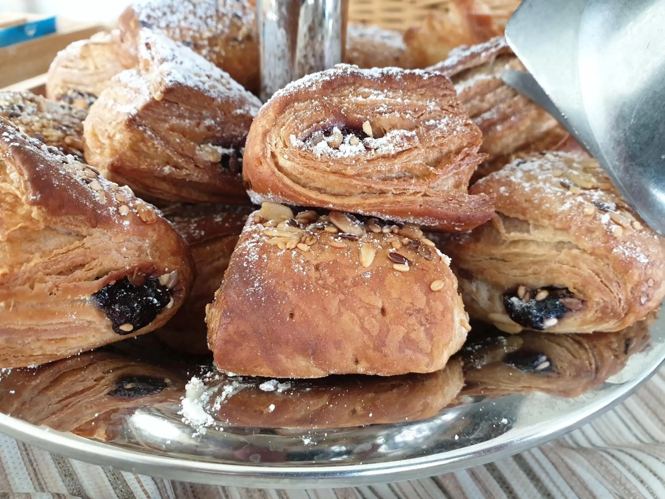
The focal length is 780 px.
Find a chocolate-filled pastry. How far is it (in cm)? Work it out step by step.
Location: (334, 298)
Opposite edges: (216, 296), (461, 302)
Size in pixels = sqrt((461 - 216)^2 + (302 - 296)^2) = 245 px
Actual size: about 7.5 cm
Depth = focal length * actual size / size in pixels = 780 * 7.5 / 245 = 23.9 cm
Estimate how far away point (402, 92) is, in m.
0.253
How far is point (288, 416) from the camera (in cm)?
22.2
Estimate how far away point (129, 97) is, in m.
0.286
